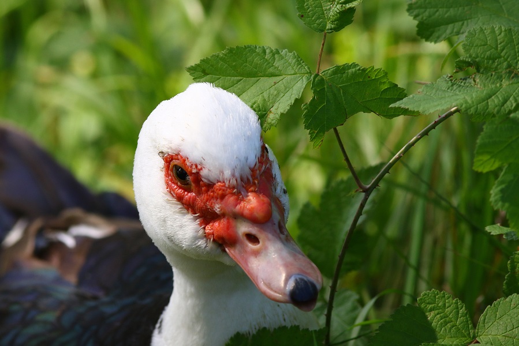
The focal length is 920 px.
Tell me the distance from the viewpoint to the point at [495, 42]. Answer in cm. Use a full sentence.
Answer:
The point at [495, 42] sits 39.8 centimeters from the camera.
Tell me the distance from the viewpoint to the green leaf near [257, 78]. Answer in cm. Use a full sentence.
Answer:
The green leaf near [257, 78] sits 42.8 centimeters from the camera.
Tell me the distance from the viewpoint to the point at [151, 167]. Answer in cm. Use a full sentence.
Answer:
The point at [151, 167] sits 43.0 centimeters from the camera.
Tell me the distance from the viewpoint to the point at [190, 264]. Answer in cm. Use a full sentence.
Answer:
The point at [190, 264] sits 44.7 centimeters from the camera.
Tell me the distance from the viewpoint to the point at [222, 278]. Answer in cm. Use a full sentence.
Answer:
The point at [222, 278] sits 45.8 centimeters from the camera.
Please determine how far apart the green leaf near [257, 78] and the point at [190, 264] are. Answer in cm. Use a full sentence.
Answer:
The direct distance between the green leaf near [257, 78] and the point at [190, 264] works out to 9.6 centimeters.
